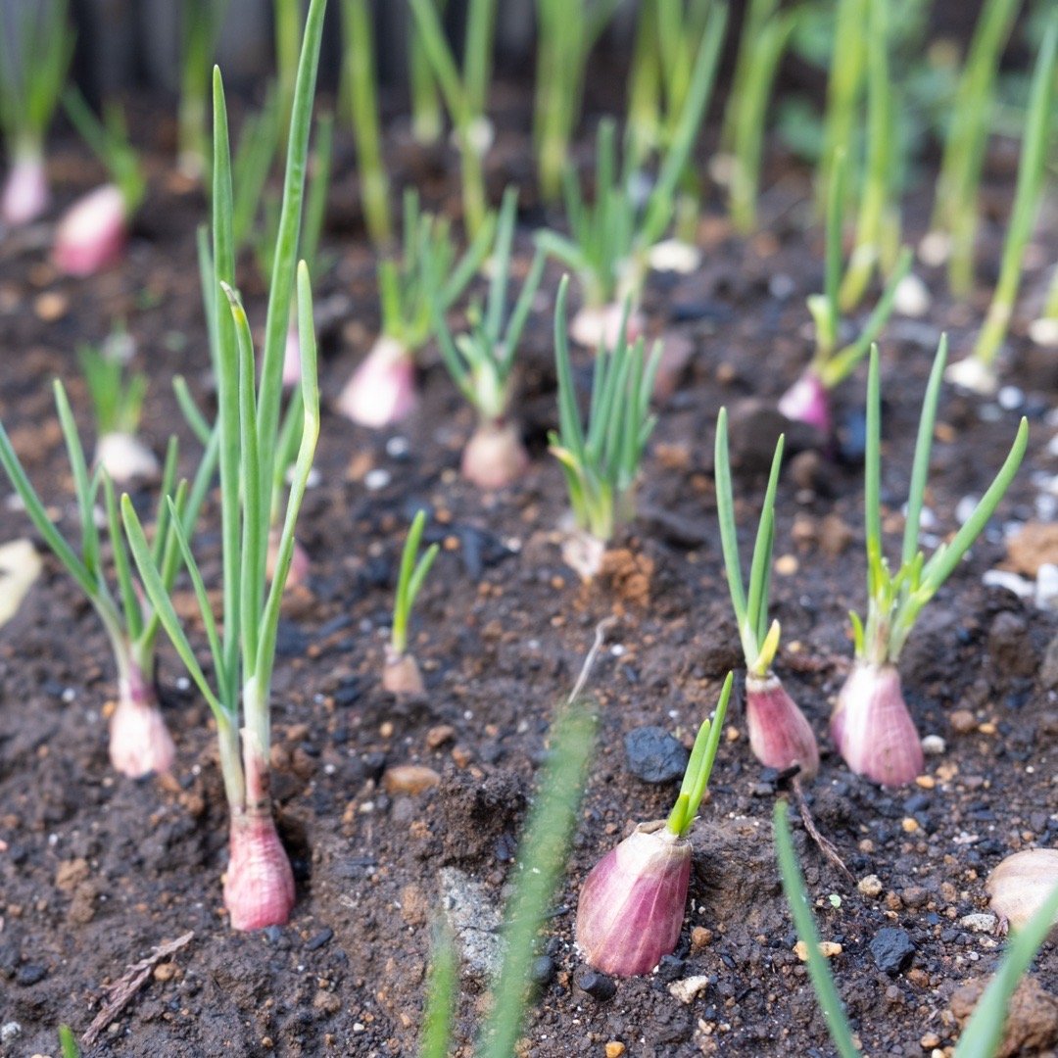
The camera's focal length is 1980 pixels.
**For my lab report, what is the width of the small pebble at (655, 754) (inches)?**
0.6 in

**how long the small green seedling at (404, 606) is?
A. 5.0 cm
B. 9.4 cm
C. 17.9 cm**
A

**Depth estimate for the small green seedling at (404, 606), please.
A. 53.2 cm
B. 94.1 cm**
A

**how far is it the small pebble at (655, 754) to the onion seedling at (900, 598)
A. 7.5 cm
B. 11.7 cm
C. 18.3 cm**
A

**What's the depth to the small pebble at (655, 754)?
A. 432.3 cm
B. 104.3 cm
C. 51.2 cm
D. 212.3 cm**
C

